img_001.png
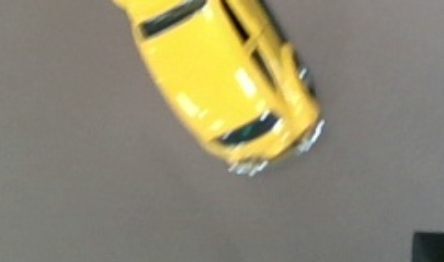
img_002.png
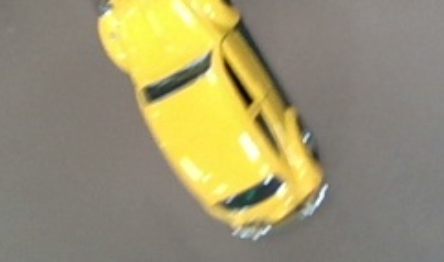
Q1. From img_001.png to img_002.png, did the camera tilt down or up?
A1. up

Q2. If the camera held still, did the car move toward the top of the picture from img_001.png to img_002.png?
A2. no

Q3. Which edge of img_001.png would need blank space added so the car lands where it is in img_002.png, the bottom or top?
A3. top

